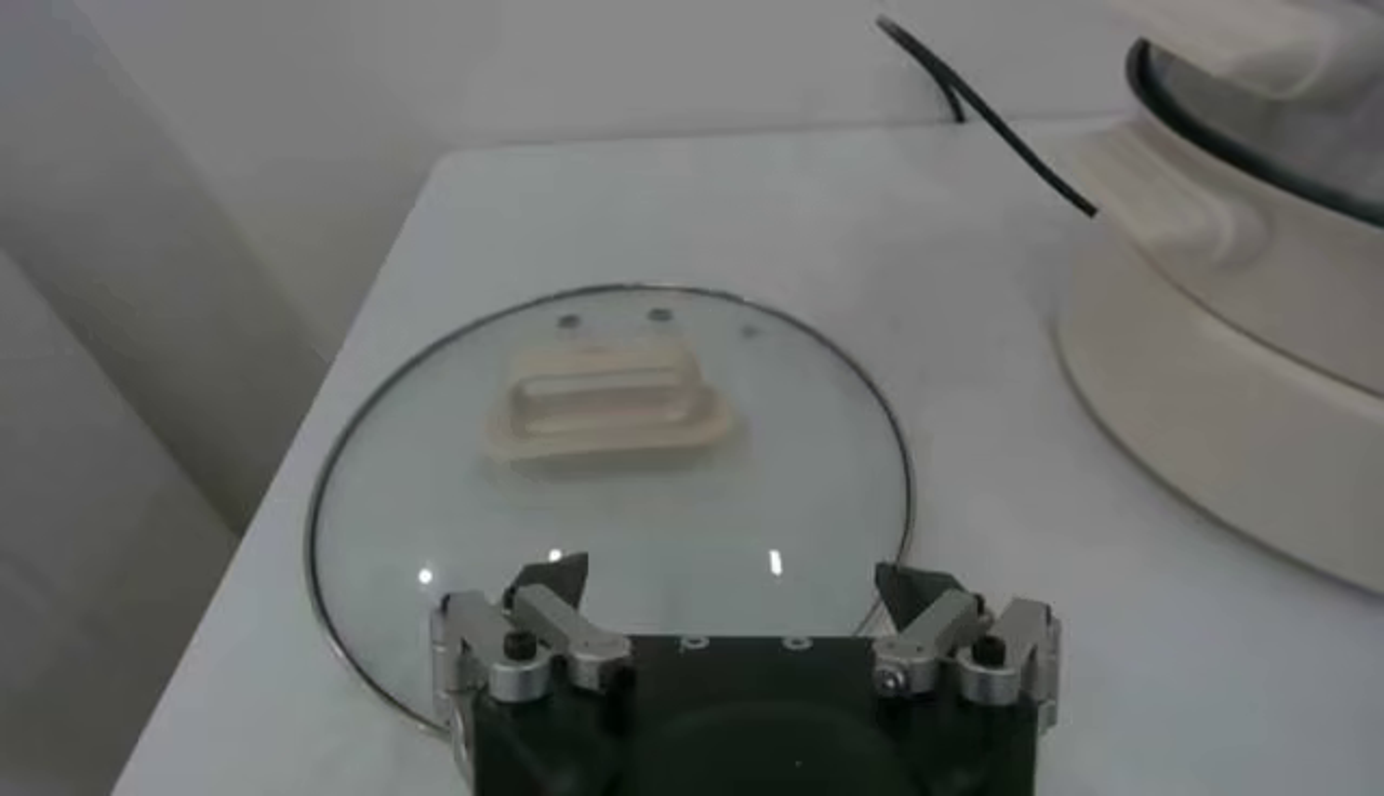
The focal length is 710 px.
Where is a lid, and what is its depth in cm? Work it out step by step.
Location: (641, 427)
Edge pixels: (306, 552), (895, 421)
Apparent size = √((895 - 306)² + (552 - 421)²) = 603 px
True size ≈ 28.5 cm
Distance = focal length · true size / apparent size = 710 · 28.5 / 603 = 33.6 cm
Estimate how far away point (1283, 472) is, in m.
0.28
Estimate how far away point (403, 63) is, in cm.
56.3
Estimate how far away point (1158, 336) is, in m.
0.31
